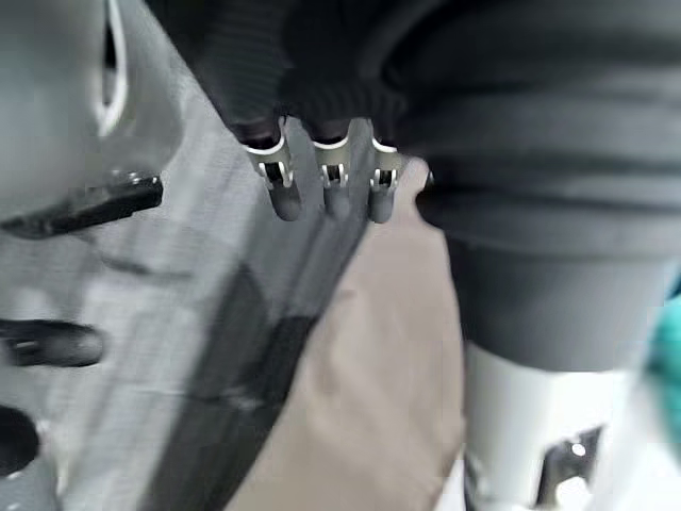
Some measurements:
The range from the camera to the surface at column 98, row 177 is 20.9 cm.
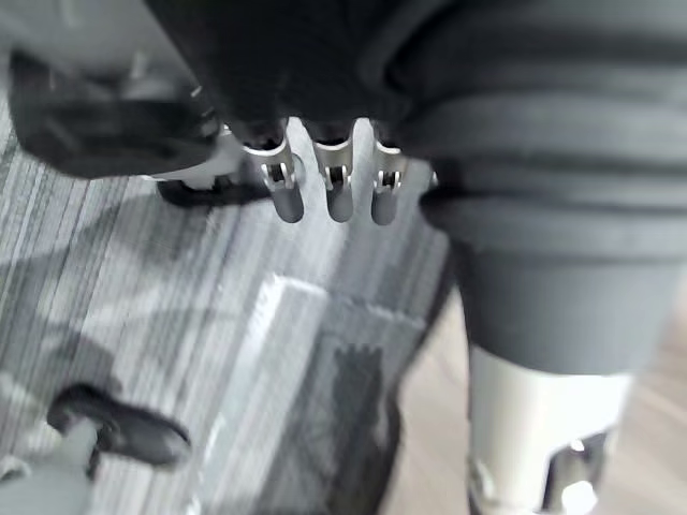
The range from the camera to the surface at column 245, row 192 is 48.6 cm.
